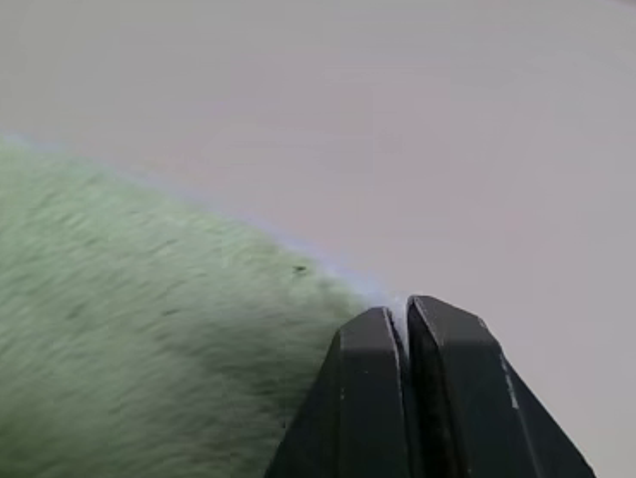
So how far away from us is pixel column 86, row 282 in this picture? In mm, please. 101 millimetres.
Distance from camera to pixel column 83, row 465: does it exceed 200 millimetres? No.
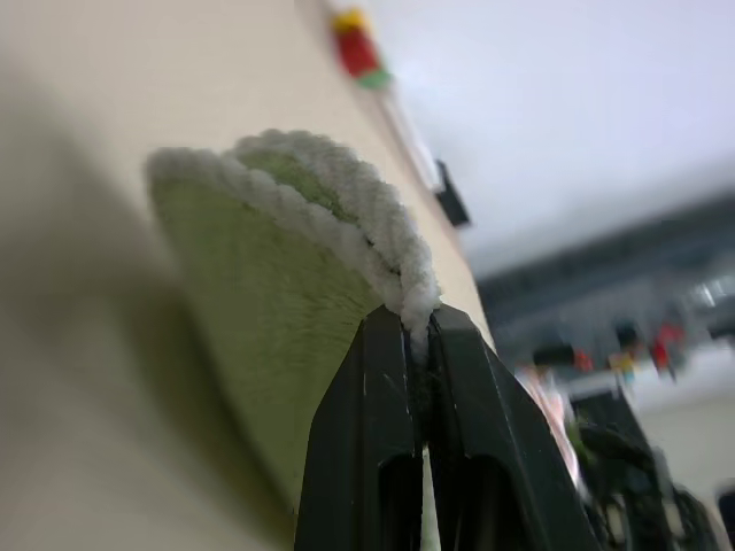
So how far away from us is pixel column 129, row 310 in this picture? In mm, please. 130 millimetres.
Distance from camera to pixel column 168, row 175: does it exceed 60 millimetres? Yes.
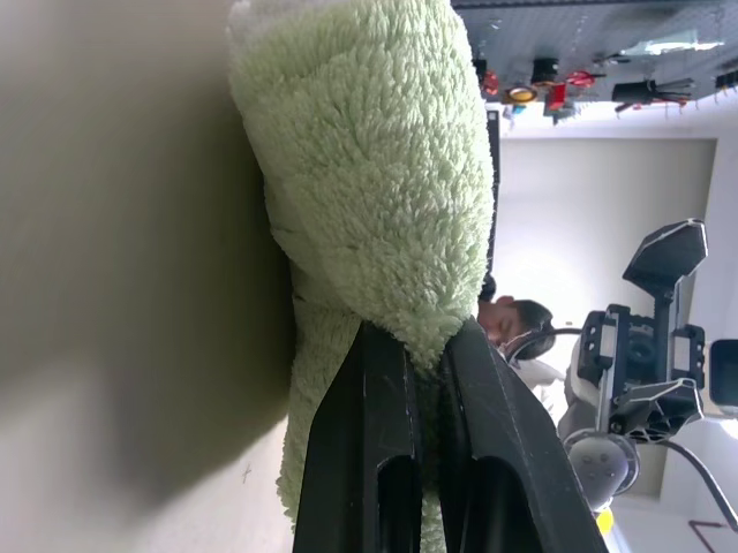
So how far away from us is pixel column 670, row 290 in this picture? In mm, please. 244 millimetres.
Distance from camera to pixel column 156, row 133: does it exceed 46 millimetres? Yes.
